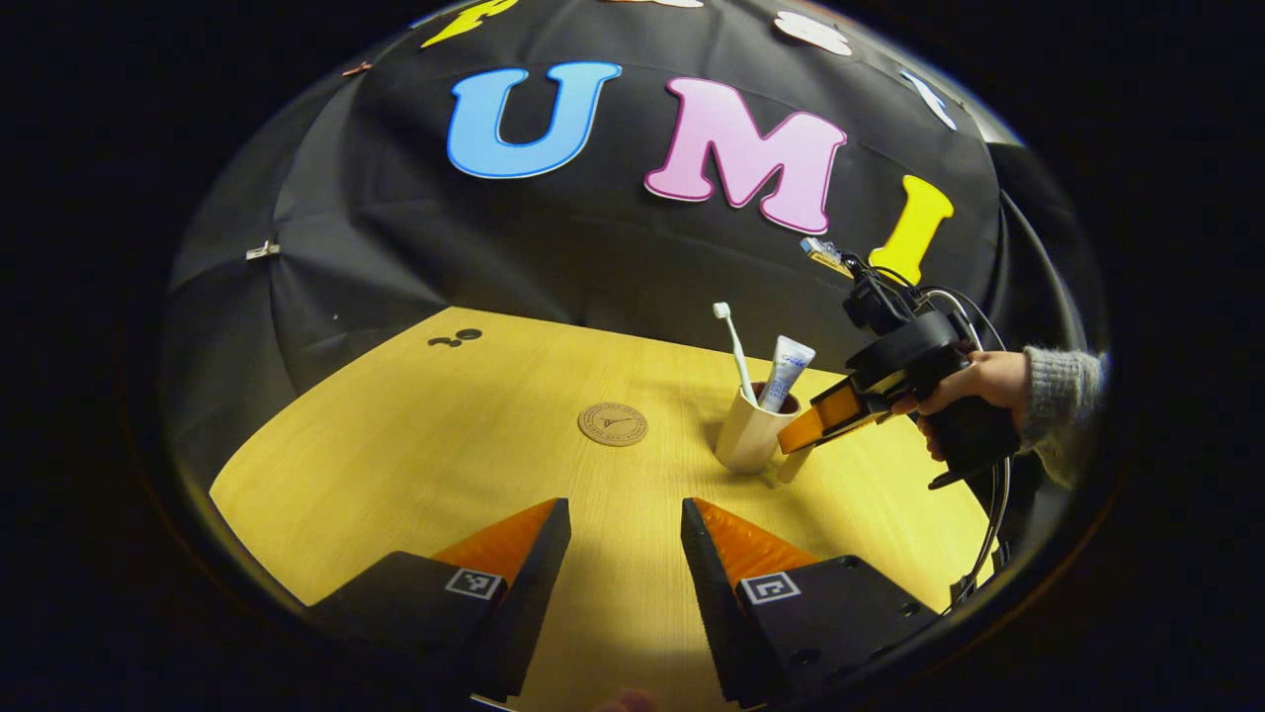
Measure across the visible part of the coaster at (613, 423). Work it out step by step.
Real span ≈ 9.1 cm
Edge pixels: (578, 424), (647, 424)
Span in the image = 647 − 578 = 69 px
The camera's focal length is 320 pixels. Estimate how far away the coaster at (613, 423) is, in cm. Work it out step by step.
Depth = focal length × real span ÷ span in the image = 320 × 9.1 ÷ 69 = 42.2 cm
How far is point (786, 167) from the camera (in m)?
0.403
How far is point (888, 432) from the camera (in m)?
0.471
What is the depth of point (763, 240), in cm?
50.4
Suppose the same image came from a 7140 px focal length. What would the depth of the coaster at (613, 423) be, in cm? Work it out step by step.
Depth = focal length × real span ÷ span in the image = 7140 × 9.1 ÷ 69 = 941.7 cm
